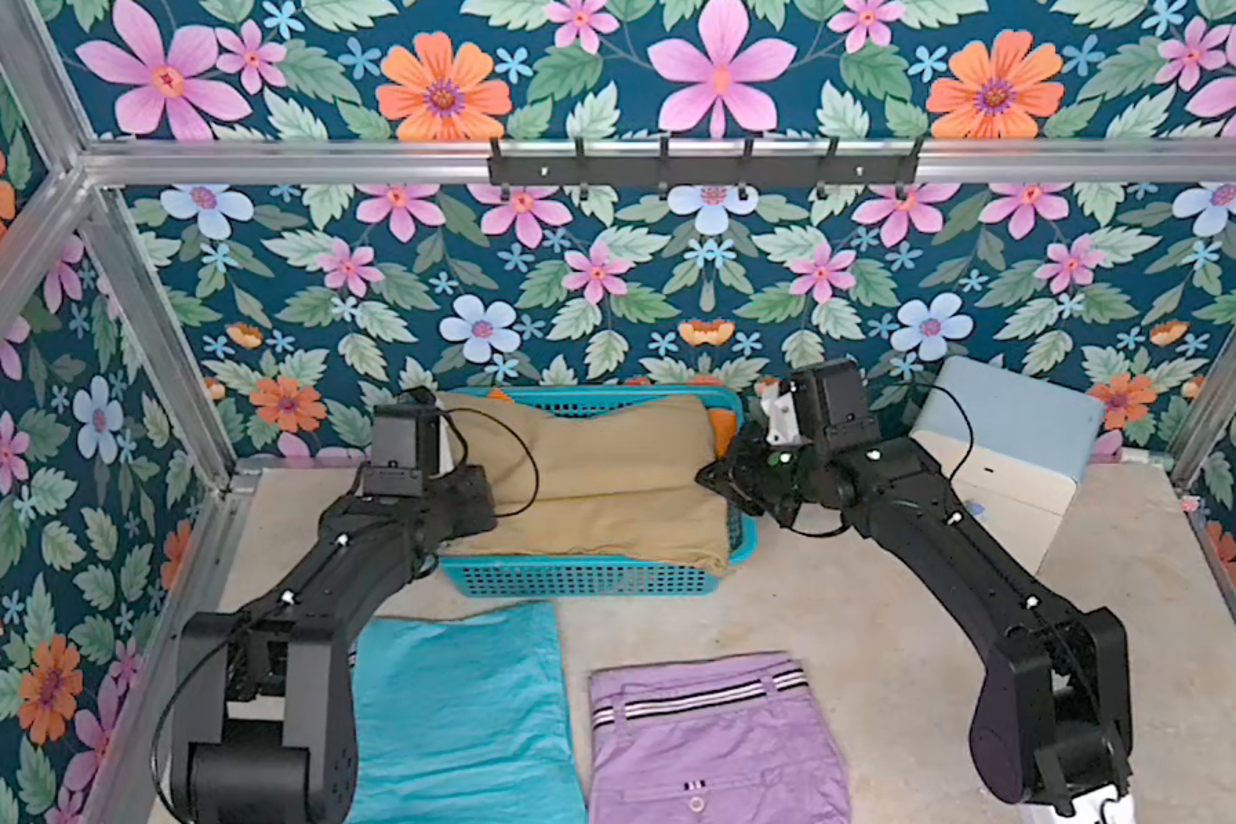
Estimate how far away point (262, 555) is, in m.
1.156
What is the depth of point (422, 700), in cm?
99.5
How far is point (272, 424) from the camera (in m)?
1.232
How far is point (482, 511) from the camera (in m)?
0.993
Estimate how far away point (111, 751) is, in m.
1.043
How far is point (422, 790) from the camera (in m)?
0.944
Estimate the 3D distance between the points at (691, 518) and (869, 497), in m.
0.252
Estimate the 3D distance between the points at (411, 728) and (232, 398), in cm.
48.7
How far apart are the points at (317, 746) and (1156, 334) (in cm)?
100.0
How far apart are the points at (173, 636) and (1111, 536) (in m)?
1.076
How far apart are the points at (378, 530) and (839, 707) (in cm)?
50.3
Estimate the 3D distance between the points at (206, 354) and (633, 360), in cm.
48.5
